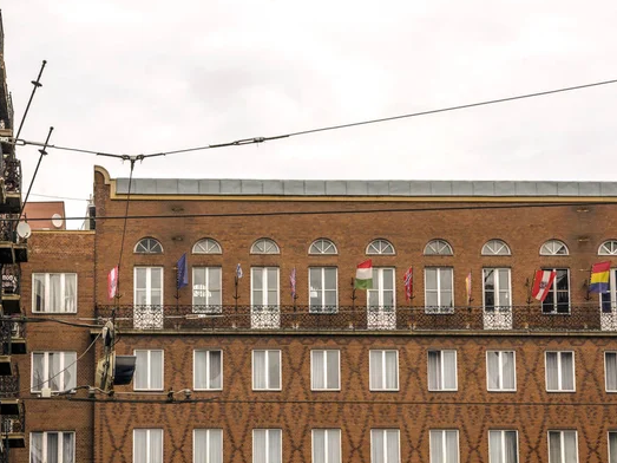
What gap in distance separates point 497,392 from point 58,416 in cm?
1767

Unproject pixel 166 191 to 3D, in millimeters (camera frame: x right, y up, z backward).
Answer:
(-5853, 1634, -73971)

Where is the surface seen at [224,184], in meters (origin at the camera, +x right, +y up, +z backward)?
(-3.50, 1.94, -74.65)

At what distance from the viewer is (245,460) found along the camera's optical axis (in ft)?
234

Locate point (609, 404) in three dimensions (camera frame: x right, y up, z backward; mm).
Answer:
(12206, -7013, -72487)

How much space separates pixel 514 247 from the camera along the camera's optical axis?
244 feet

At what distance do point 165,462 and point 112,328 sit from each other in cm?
3260

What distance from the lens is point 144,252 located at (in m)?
73.3

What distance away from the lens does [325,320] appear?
73427mm

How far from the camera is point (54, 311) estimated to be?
72482mm

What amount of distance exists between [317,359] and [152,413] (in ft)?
23.0

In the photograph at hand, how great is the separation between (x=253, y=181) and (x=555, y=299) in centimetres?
1349

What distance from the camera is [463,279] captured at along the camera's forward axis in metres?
74.3

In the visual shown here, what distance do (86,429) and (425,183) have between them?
57.4ft

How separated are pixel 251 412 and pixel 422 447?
7.02 m

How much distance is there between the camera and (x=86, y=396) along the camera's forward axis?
72280mm

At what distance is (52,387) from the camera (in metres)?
71.8

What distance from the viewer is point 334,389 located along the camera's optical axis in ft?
237
